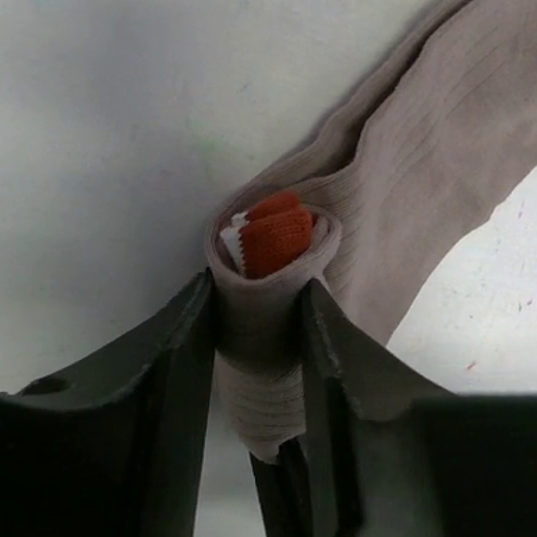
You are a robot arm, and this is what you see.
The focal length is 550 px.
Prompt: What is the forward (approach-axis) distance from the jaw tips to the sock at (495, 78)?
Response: 7.5 centimeters

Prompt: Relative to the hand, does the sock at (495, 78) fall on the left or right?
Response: Right

